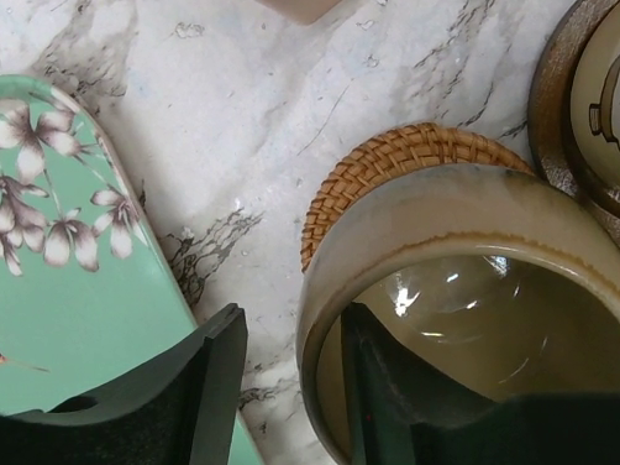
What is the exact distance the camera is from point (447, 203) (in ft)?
0.396

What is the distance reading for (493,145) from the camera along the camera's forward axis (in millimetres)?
186

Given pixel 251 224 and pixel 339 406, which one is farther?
pixel 251 224

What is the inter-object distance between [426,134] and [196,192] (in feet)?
0.342

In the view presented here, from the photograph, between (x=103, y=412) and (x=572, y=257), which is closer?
(x=103, y=412)

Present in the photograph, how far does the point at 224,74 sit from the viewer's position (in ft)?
0.673

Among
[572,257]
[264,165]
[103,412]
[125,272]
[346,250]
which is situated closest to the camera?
[103,412]

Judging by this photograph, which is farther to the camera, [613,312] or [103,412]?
[613,312]

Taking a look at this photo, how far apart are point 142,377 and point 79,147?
17.0 cm

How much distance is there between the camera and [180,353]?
0.326ft

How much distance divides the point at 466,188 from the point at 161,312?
0.169m

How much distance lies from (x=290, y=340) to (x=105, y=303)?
0.316 feet

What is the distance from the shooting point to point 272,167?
21.2 centimetres

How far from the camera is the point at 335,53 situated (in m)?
0.194

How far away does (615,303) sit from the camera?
10.4 cm

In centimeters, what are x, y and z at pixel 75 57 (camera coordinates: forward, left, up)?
(21.6, 10.3, 7.7)

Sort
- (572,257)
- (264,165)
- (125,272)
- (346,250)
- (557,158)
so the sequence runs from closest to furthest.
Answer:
(572,257)
(346,250)
(557,158)
(264,165)
(125,272)

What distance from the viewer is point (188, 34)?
20.4 centimetres

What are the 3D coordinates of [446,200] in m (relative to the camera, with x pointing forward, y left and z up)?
(0.121, -0.034, 0.008)

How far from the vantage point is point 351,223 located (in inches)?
5.45

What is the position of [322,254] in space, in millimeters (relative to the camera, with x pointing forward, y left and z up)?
(141, -4, -6)

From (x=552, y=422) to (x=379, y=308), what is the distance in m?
0.154

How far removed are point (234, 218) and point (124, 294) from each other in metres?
0.072
